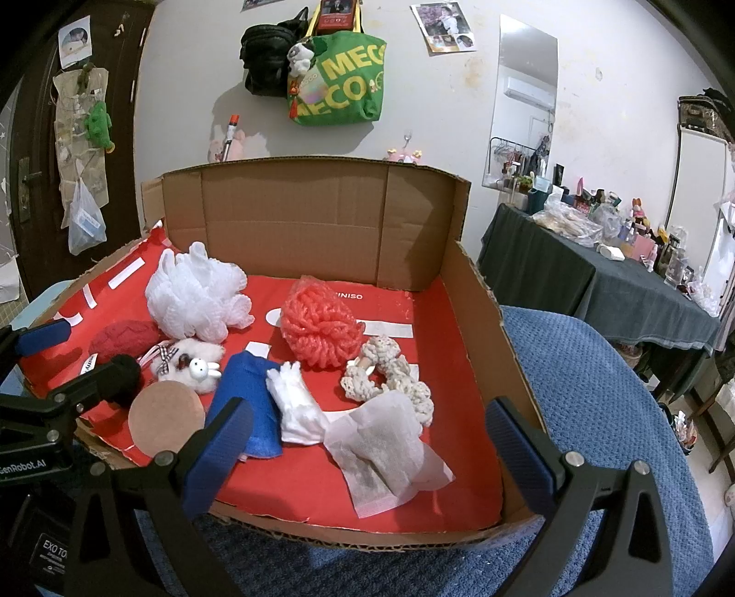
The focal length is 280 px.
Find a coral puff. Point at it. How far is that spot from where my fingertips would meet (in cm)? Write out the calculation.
Where the fingertips would meet: pixel (370, 396), depth: about 12.9 cm
Coral puff: pixel (320, 323), depth: about 18.9 cm
Forward = object depth - fingertip depth = 18.9 - 12.9 = 6.0 cm
Right of the fingertips: about -3.3 cm
Down from the fingertips: about -3.3 cm
Total distance = sqrt(forward^2 + right^2 + down^2) = sqrt(6.0^2 + (-3.3)^2 + (-3.3)^2) = 7.6 cm
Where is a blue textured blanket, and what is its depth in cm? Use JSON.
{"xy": [596, 389], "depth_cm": 20.3}
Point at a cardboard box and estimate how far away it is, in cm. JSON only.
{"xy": [487, 321], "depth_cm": 16.2}
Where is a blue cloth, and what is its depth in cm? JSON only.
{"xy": [249, 389], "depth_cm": 16.0}
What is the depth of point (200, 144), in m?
0.937
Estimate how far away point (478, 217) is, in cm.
109.5
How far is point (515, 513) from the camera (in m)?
0.095
